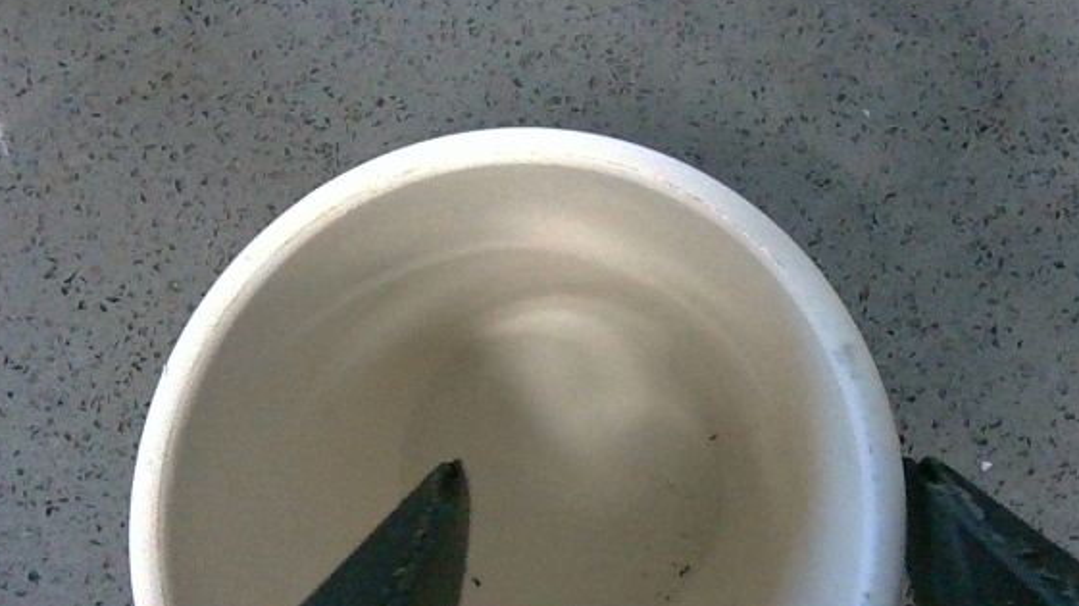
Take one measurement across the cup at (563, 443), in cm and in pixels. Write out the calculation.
Actual size ≈ 9.3 cm
Opposite edges: (141, 443), (897, 443)
Size in pixels = 897 − 141 = 756 px
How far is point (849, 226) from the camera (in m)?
0.186
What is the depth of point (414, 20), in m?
0.201
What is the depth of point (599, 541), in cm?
16.9
